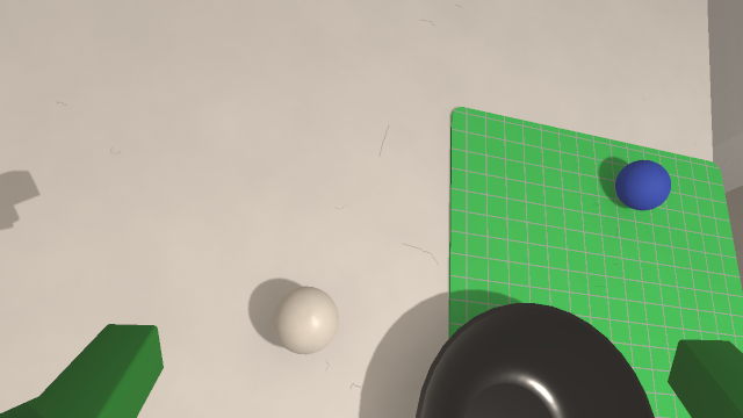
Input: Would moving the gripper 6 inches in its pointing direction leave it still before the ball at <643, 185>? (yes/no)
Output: yes
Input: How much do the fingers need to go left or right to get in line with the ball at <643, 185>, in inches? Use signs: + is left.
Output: -7.5
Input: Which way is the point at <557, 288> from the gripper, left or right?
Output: right
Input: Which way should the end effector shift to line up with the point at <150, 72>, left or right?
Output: left
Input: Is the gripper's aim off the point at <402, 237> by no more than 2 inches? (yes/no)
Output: no
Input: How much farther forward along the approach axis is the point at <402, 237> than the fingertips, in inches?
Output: 11.0
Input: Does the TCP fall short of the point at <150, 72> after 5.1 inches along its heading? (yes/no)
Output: yes
